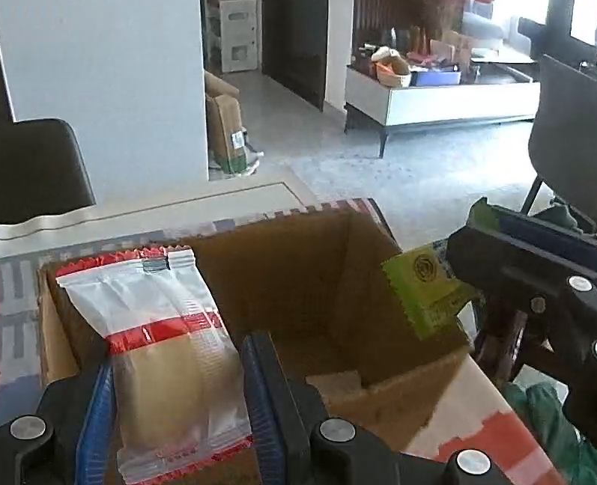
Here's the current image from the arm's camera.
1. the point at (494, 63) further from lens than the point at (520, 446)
yep
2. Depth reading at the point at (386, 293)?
about 0.335 metres
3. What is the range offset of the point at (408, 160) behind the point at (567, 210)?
about 1.884 metres
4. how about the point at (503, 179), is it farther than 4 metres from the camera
nope
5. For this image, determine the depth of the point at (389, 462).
about 0.077 metres
